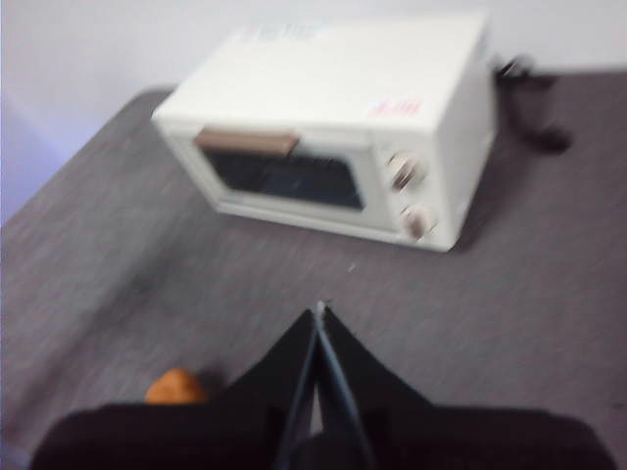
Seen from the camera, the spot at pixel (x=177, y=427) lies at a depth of 5 cm.
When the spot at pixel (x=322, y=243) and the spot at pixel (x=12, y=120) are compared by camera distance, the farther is the spot at pixel (x=12, y=120).
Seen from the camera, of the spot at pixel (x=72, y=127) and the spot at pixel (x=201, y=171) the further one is the spot at pixel (x=72, y=127).
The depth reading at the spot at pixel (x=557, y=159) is 57 cm.
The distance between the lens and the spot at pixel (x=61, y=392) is 57 cm.
